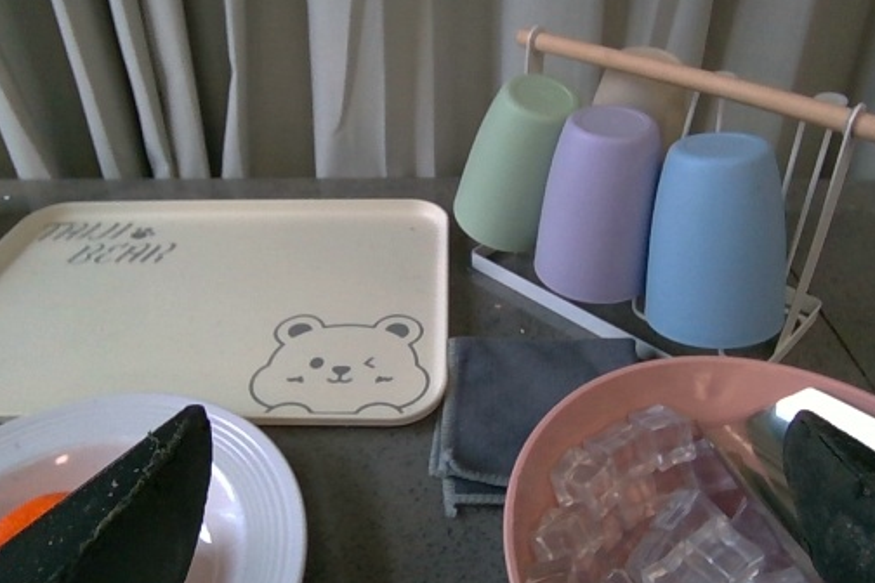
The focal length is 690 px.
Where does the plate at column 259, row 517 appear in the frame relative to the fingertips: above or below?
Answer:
The plate at column 259, row 517 appears below the fingertips in the frame.
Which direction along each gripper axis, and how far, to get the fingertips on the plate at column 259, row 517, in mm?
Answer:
It needs 99 mm to the left, 206 mm down and 159 mm forward.
